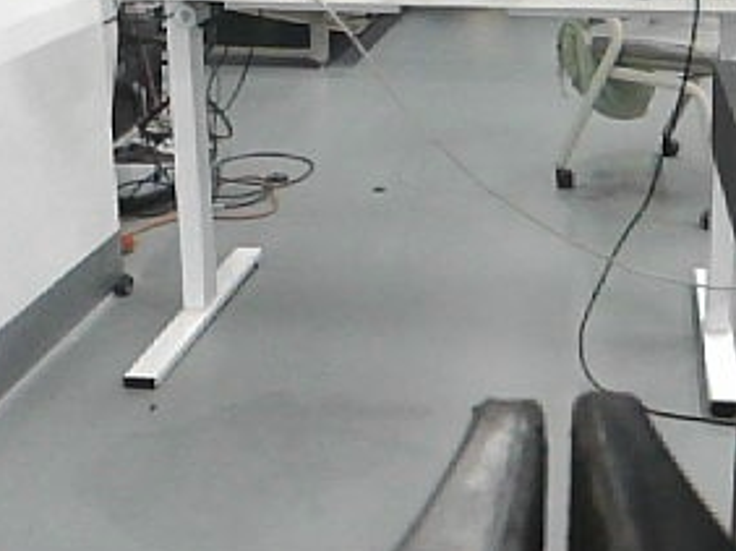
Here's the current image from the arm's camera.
How far is the point at (168, 249) away from the point at (257, 356)?
(1) 1.4 m
(2) 0.7 m

2

the depth at the point at (168, 249)?
(1) 1.2 m
(2) 3.1 m
(3) 1.9 m

2

I'm trying to tell which is farther from the camera, the point at (280, 212) or the point at (121, 288).
(1) the point at (280, 212)
(2) the point at (121, 288)

1

Tell which is farther away: the point at (134, 353) or the point at (317, 473).
(1) the point at (134, 353)
(2) the point at (317, 473)

1

What's the z-distance of the point at (204, 204) from the camera?
(1) 2.7 m
(2) 1.6 m

1

In this picture, how far from the camera is the point at (257, 356)?
(1) 5.5 m
(2) 2.5 m

2

Checking: how far is the point at (280, 212) from the point at (204, 204)?
(1) 0.7 m
(2) 3.1 m
(3) 1.5 m

1

